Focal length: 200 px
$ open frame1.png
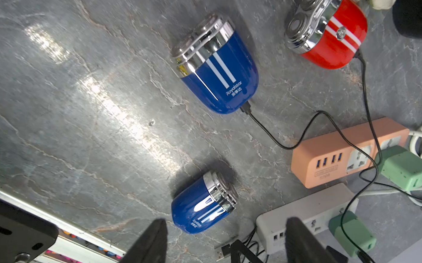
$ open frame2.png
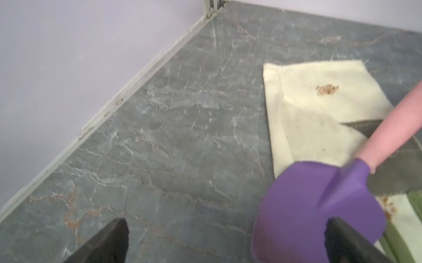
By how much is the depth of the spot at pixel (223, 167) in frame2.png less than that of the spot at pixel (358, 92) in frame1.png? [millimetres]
46
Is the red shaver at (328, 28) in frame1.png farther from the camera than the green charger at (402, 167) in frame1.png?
no
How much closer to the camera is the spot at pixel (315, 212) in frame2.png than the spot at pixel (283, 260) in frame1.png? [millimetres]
255
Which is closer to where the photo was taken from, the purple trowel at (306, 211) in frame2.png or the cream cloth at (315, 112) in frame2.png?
purple trowel
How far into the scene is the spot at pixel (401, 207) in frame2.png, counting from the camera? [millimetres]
148
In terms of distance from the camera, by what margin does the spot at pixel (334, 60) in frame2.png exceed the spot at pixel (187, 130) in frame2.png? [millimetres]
40
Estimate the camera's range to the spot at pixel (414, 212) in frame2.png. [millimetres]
145
